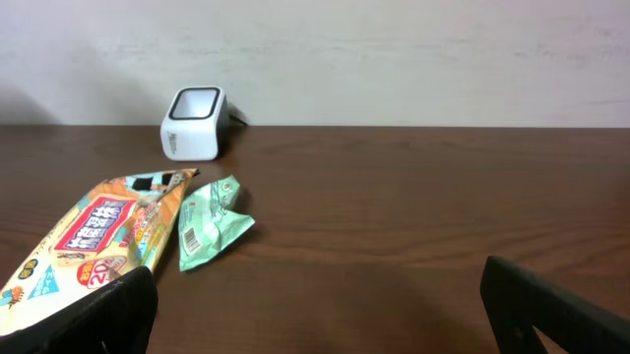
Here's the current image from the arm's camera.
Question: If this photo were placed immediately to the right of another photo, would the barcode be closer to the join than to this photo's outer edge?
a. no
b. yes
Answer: b. yes

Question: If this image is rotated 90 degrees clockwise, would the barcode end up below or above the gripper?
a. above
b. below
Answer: a. above

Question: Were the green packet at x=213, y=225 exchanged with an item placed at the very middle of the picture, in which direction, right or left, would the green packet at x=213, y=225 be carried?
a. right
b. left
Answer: a. right

